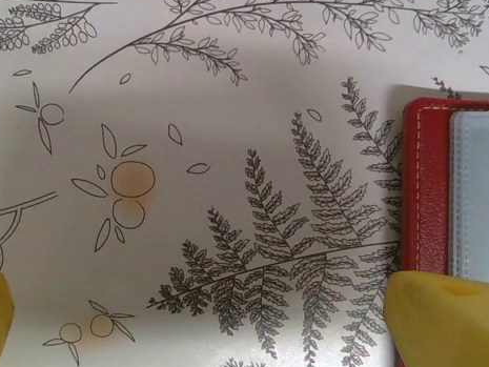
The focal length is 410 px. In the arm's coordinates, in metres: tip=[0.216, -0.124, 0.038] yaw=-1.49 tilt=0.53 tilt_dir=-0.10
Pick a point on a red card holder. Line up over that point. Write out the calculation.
Red card holder: pixel (427, 116)
Going straight down, the gripper lands at: (203, 260)
Offset right in the image ≈ 0.067 m
Offset up in the image ≈ 0.041 m
Image right, in the arm's axes = (cos(yaw), sin(yaw)) = (cos(-1.49), sin(-1.49)) = (0.081, -0.997)
Image up, in the arm's axes = (-sin(yaw), cos(yaw)) = (0.997, 0.081)
Move = offset right × image right + offset up × image up = 0.067 × (0.081, -0.997) + 0.041 × (0.997, 0.081) = (0.046, -0.063) m
New position = tip + move = (0.216, -0.124) + (0.046, -0.063) = (0.262, -0.187) m
Length of the move = √(0.046² + (-0.063)²) = 0.078 m
Lined up already (within 0.02 m)? 0.078 ≥ 0.02, so no
